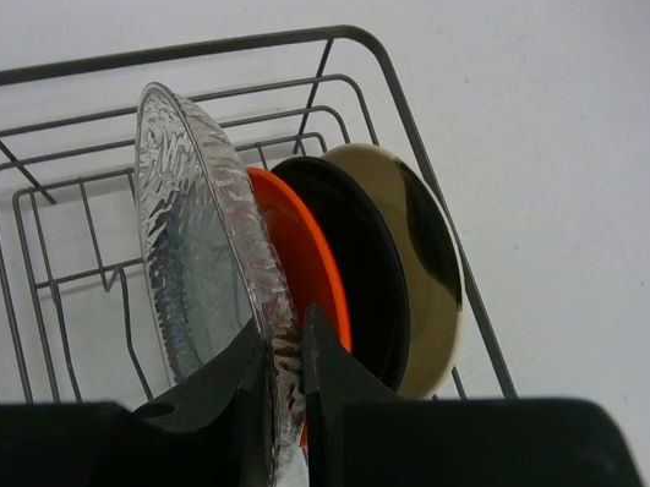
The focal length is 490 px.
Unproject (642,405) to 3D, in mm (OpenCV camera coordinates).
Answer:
(256, 131, 392)

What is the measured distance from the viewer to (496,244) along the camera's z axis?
39.7 cm

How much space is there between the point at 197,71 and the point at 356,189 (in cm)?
21.1

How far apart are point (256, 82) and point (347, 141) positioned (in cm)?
8.5

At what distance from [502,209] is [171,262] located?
29.1cm

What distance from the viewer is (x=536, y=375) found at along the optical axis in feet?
1.233

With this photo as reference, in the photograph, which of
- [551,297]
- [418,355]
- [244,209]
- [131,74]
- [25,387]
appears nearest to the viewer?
[244,209]

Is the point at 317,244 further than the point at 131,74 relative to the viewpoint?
No

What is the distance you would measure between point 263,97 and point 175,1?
10.5cm

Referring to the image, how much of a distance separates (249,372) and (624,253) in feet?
1.425

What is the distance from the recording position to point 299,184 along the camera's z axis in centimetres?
25.0

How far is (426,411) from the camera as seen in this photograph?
0.033 meters

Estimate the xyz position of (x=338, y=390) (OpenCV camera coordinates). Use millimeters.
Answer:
(2, 25, 81)

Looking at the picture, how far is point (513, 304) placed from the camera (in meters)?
0.387

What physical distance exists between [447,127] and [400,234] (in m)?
0.213

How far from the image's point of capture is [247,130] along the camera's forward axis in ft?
1.200

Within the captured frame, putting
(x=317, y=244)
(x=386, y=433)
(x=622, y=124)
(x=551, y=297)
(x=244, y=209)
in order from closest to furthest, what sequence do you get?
1. (x=386, y=433)
2. (x=244, y=209)
3. (x=317, y=244)
4. (x=551, y=297)
5. (x=622, y=124)

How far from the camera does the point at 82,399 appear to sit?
0.294 metres

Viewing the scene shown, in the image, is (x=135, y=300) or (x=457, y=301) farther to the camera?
(x=135, y=300)

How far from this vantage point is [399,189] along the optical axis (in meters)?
0.239

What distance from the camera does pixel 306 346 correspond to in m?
0.105

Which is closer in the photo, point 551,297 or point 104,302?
point 104,302

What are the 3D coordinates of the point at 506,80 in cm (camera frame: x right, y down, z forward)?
(16.4, -14.8, 44.4)
